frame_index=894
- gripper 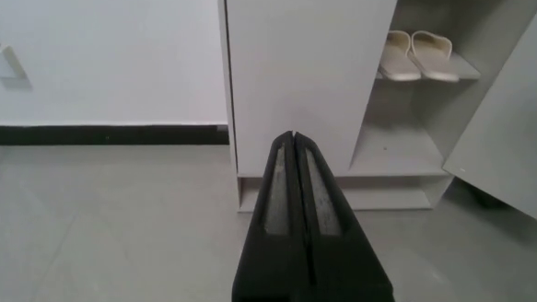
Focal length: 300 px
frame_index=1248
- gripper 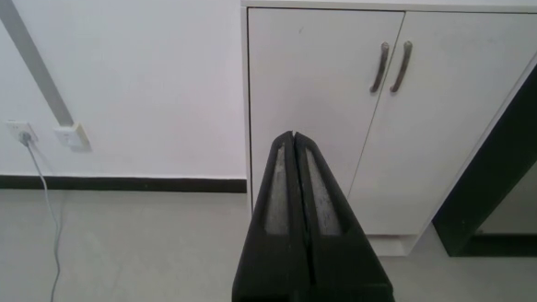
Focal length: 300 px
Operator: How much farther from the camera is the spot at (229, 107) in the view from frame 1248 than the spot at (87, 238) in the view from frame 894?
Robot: 20.0 cm
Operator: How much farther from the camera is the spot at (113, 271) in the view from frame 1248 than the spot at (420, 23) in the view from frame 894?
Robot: 19.8 cm
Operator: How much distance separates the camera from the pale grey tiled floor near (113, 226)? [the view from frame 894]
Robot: 73.0 cm
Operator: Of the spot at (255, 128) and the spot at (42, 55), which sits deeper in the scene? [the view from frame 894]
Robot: the spot at (42, 55)
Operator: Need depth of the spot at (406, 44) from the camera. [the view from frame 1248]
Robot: 49.5 cm
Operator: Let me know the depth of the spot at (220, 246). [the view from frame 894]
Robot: 70.4 cm
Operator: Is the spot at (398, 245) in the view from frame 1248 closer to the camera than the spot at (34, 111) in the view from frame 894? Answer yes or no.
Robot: no
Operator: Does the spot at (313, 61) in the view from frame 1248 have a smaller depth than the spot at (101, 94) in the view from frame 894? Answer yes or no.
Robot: yes
